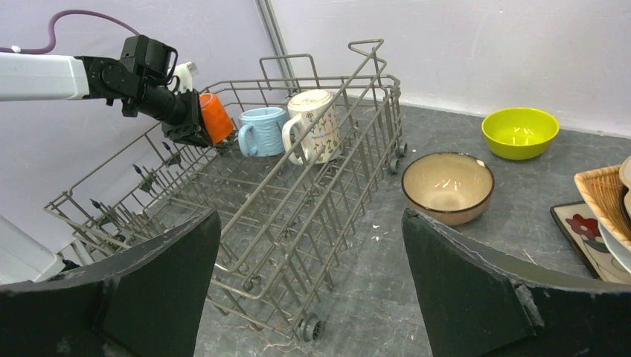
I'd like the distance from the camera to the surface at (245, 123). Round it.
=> 65 centimetres
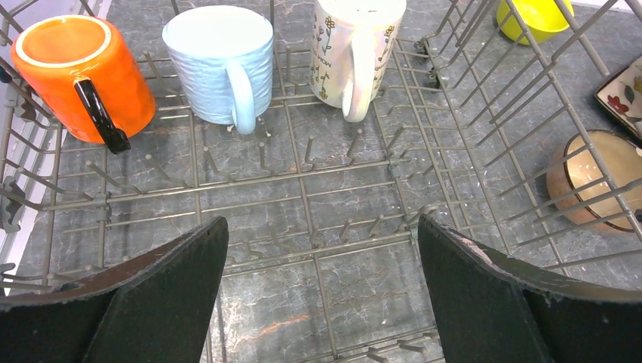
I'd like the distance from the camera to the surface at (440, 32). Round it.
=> 52 centimetres
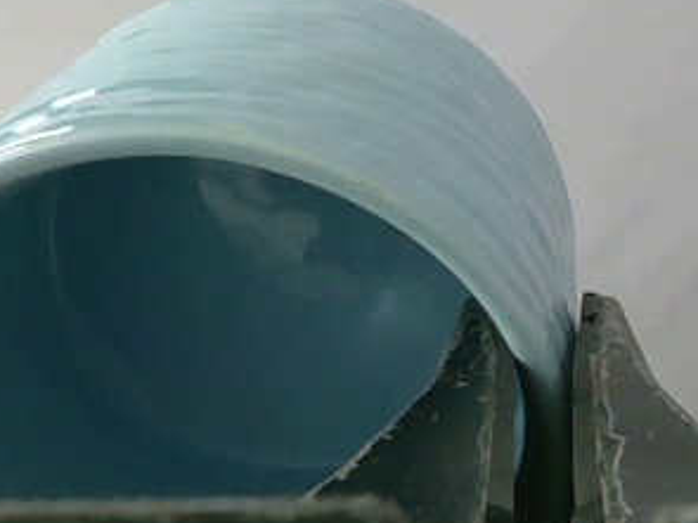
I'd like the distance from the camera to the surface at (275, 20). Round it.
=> 14 centimetres
